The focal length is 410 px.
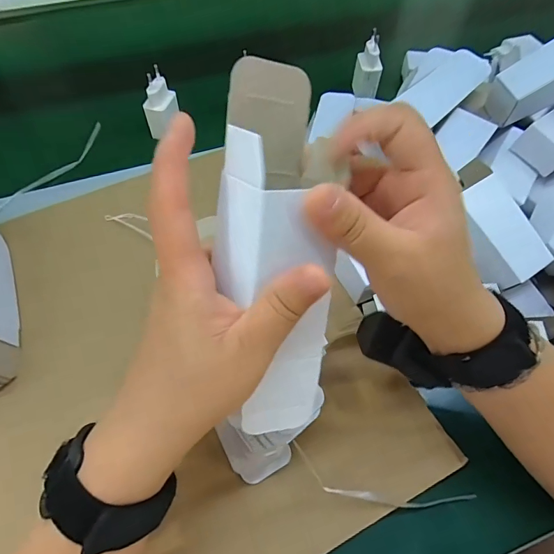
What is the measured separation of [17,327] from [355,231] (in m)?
0.322

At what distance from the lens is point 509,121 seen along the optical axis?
0.399 m

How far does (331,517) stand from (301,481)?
0.031m

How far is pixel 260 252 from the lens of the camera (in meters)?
0.174

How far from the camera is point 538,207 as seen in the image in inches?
14.86

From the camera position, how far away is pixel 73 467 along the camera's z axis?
183mm

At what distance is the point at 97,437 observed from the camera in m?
0.189

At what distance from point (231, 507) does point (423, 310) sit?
0.206 metres

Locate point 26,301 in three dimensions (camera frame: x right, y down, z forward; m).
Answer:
(-0.244, 0.024, 0.397)

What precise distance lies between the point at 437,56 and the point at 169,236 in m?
0.431

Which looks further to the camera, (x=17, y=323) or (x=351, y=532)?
(x=17, y=323)

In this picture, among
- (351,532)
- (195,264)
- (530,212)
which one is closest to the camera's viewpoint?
(195,264)

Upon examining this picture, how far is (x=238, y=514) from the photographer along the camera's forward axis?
289 millimetres

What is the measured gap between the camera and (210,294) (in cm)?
17.5

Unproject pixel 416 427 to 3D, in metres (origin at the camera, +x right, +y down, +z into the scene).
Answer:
(0.108, 0.116, 0.315)

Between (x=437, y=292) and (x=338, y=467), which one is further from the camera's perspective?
(x=338, y=467)

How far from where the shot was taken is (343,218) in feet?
0.550

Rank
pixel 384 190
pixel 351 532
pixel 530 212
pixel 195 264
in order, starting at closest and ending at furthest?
1. pixel 195 264
2. pixel 384 190
3. pixel 351 532
4. pixel 530 212

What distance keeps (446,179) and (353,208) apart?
4.9 centimetres

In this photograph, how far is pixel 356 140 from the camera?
175 millimetres

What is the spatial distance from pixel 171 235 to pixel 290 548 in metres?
0.243

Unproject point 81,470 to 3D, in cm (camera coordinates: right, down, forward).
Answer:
(-8.7, 8.6, 18.1)

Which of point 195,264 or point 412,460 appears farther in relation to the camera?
point 412,460
